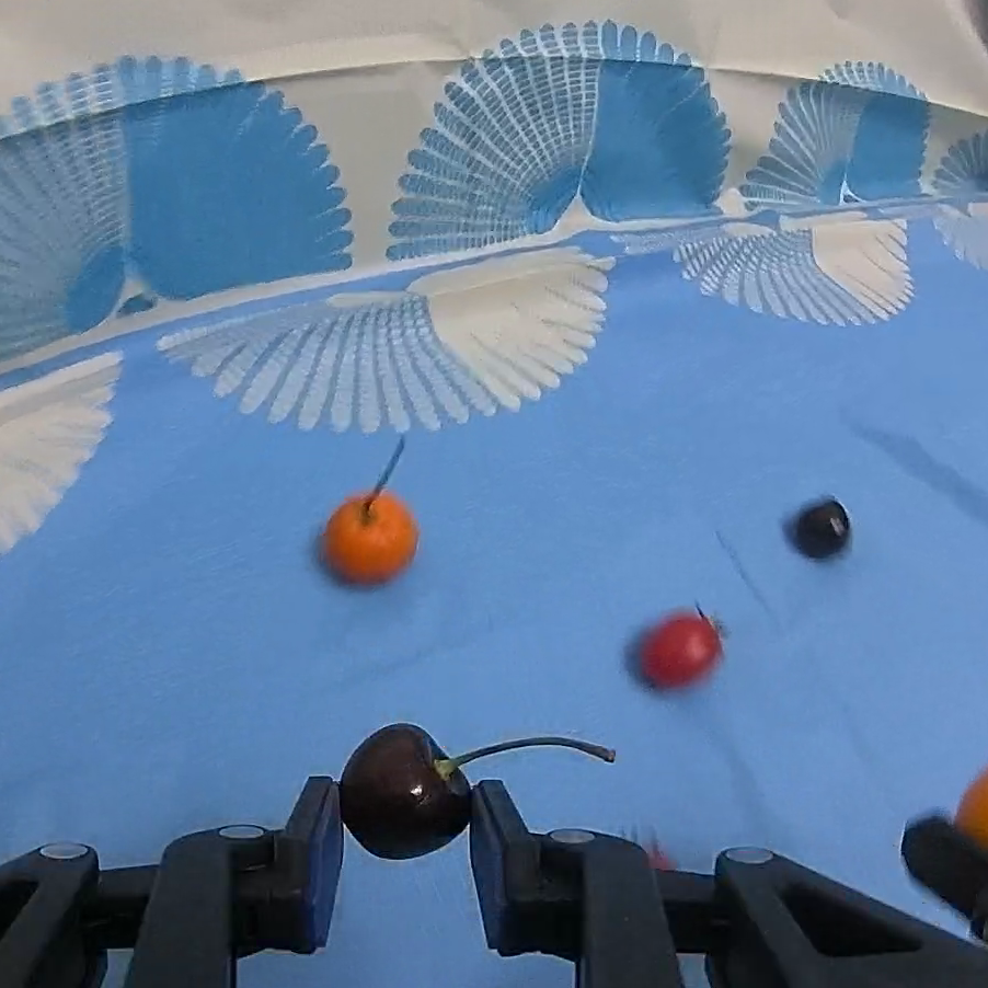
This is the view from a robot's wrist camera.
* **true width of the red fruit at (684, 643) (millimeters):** 37
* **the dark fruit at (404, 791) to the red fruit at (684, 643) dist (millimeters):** 201
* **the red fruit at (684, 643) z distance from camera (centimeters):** 31.1
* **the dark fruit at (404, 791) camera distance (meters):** 0.144
